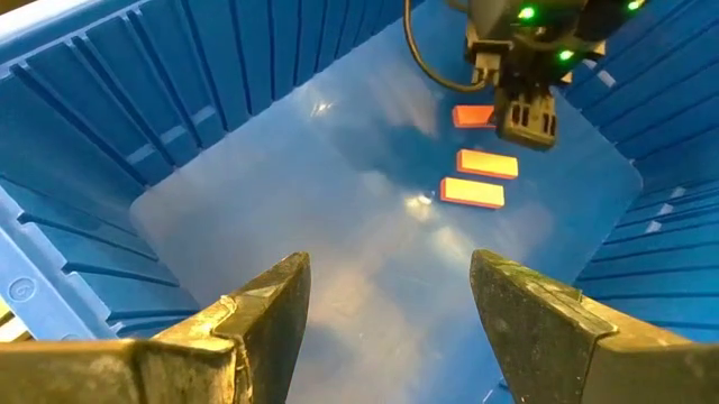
Q: Work out how far left or right the bin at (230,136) is from the claw.
A: 132mm left
Q: Looking down the gripper's axis, how far ahead of the tips is the bin?
A: around 238mm
